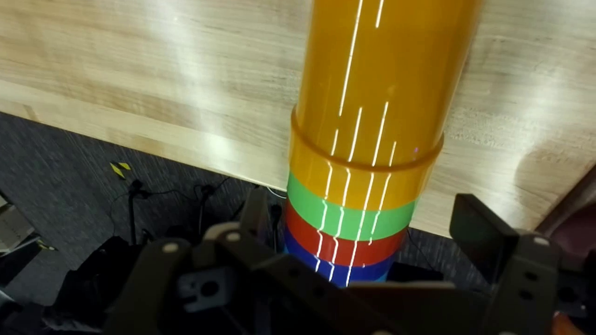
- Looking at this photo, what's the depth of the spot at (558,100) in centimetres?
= 20.3
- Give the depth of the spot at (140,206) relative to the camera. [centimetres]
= 263.1
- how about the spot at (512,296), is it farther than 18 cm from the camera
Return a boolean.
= false
